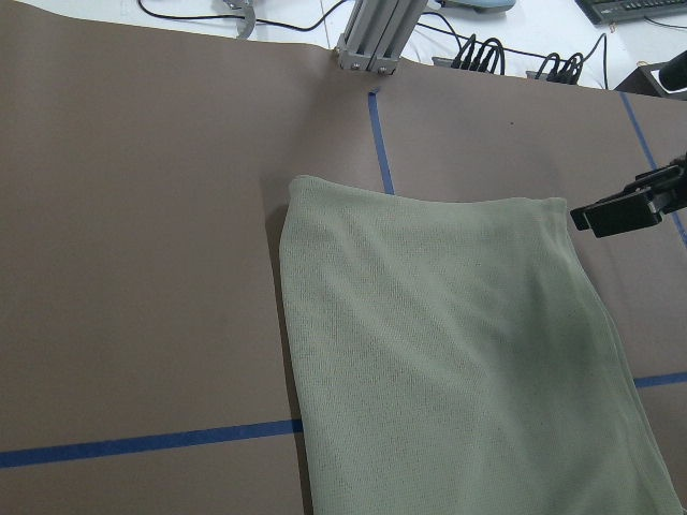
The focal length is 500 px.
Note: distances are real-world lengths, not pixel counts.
| point [590, 137]–point [177, 254] distance | 54 cm. |
| foreground pick, point [590, 137] vs point [253, 107] | Point [253, 107]. |
| estimated 3D distance, point [289, 132] to point [357, 477] | 33 cm. |
| point [289, 132] depth estimate | 50 cm. |
| point [357, 477] depth (from camera) | 38 cm. |
